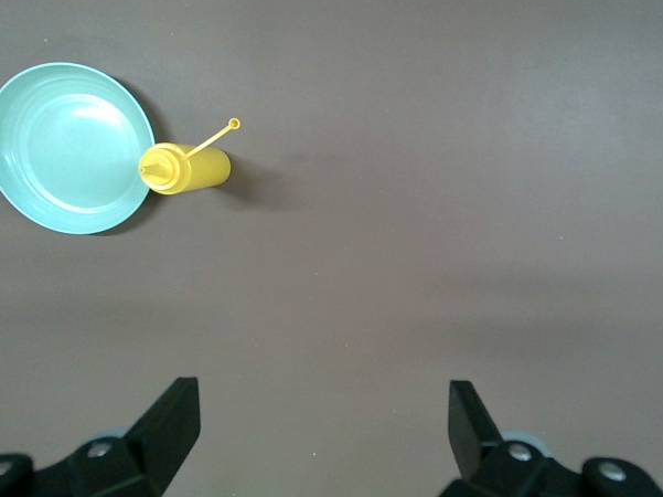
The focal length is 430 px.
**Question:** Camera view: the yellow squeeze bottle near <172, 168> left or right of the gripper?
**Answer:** left

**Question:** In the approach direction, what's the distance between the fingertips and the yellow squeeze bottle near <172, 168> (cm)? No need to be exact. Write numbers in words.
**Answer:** twenty-three centimetres

